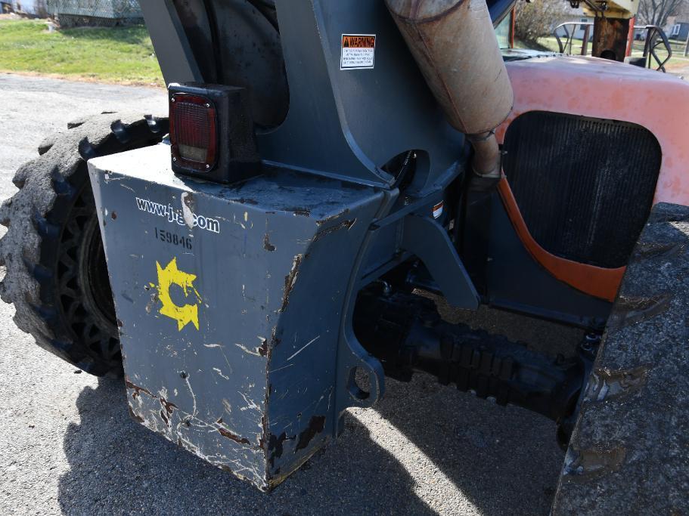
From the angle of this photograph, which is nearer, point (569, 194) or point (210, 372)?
point (210, 372)

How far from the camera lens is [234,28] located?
2.12 meters

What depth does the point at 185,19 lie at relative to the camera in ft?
6.91

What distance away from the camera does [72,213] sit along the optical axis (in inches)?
103

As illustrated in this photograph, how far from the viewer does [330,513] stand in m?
2.42

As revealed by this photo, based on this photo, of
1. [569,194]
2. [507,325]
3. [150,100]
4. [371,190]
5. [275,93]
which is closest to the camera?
[371,190]

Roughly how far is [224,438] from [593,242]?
1.67 m

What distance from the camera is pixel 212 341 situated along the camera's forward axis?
1.90m

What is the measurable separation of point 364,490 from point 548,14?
20731 mm

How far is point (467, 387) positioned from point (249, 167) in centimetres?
116

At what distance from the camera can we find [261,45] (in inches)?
83.0

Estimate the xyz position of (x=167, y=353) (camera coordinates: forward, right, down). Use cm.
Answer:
(204, -57, 31)

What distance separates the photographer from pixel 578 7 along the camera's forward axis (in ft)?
11.5

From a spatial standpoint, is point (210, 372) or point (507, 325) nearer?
point (210, 372)

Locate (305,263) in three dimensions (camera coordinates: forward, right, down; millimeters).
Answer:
(1658, -101, 14)

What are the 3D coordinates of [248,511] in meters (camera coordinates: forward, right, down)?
(2.40, -0.36, 0.96)

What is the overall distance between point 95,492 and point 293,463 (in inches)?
37.2

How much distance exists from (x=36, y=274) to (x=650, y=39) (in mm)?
3701

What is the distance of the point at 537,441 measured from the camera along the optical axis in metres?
2.90

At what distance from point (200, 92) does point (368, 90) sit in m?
0.48

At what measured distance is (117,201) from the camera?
1935 mm

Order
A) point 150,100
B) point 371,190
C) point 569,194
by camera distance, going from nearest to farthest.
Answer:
point 371,190 < point 569,194 < point 150,100
